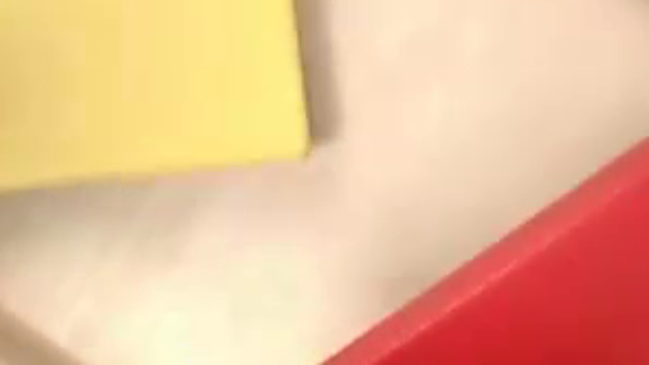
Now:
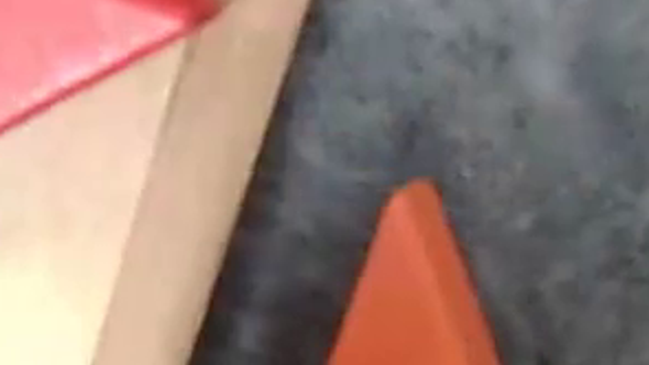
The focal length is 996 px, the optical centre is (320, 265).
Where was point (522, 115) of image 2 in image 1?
out of view
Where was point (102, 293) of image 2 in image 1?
hidden
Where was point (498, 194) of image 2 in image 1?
out of view
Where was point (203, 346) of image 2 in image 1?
hidden
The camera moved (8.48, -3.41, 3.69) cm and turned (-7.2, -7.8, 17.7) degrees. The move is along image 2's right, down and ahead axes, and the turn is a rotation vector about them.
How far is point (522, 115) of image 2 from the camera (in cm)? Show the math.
Match in image 1: out of view, so can't triangulate
Depth by eye: about 10.3 cm
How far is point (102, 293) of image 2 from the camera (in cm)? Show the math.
Match in image 1: hidden, so can't triangulate
Depth by eye: about 11.0 cm
